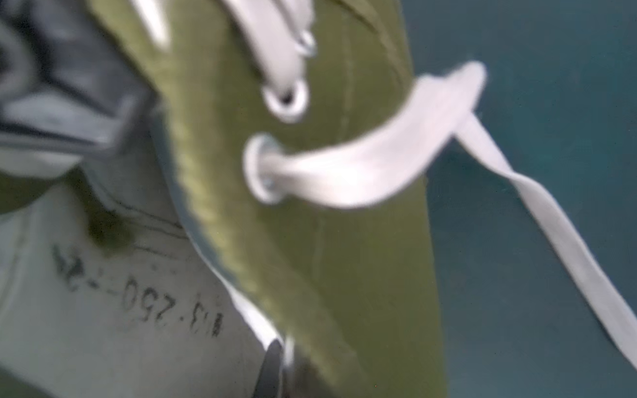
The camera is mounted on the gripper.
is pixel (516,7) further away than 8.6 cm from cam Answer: yes
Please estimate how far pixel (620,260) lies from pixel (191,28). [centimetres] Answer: 17.2 cm
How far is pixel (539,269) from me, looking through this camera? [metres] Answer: 0.141 m
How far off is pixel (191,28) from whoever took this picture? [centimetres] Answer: 4.2 cm
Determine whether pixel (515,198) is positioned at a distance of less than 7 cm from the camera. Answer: no
